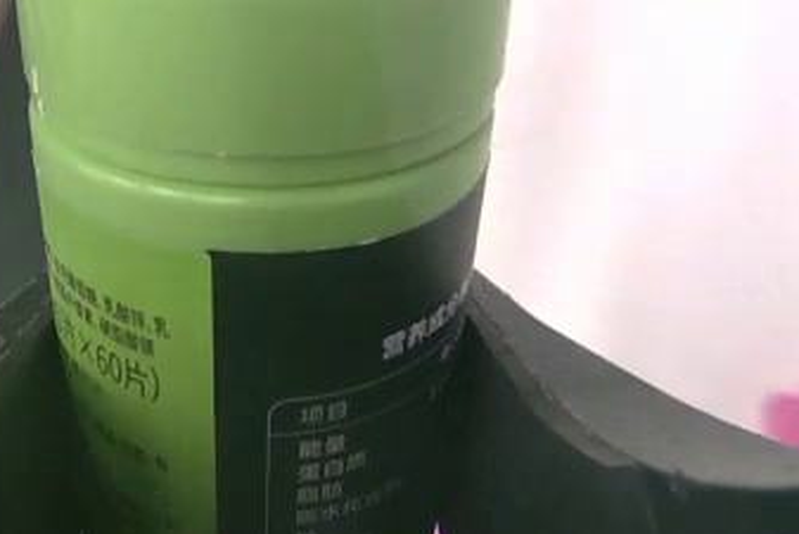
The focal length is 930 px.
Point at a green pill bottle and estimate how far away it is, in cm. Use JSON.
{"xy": [257, 224], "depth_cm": 8.2}
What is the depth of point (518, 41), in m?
0.395
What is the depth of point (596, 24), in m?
0.389
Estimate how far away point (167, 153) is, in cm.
8.0
